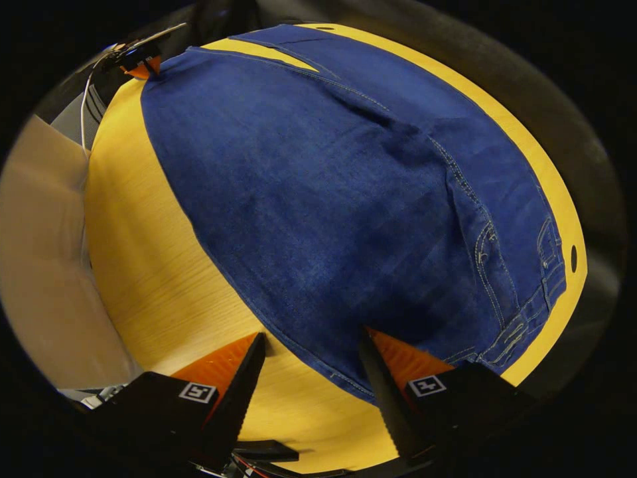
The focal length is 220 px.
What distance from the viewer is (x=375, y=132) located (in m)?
0.154

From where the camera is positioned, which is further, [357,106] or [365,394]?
[357,106]

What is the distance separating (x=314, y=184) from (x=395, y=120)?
0.108 m

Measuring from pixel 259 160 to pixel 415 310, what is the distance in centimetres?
16.7

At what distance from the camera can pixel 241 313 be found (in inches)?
5.13

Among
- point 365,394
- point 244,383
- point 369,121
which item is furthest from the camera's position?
point 369,121

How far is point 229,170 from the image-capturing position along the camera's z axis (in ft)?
0.476

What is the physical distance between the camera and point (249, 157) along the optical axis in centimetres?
14.8

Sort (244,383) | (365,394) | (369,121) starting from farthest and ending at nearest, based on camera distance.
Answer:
(369,121)
(365,394)
(244,383)

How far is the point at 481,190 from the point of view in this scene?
0.474 ft

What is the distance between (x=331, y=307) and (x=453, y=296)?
0.302 feet

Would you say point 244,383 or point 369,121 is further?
point 369,121

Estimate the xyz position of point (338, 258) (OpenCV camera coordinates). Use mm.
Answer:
(13, 14, 134)

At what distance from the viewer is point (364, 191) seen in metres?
0.144

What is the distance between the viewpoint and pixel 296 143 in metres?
0.152

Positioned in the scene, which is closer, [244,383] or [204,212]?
[244,383]

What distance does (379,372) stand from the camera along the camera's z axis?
82mm

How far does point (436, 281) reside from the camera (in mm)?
132

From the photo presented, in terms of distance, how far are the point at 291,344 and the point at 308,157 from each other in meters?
0.151

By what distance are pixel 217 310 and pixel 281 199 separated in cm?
10.0

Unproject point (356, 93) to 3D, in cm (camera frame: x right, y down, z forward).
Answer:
(4.1, -16.8, 16.5)

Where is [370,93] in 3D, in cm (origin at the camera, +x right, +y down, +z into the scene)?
(5.7, -17.3, 16.8)

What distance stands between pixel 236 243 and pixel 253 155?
0.078 meters
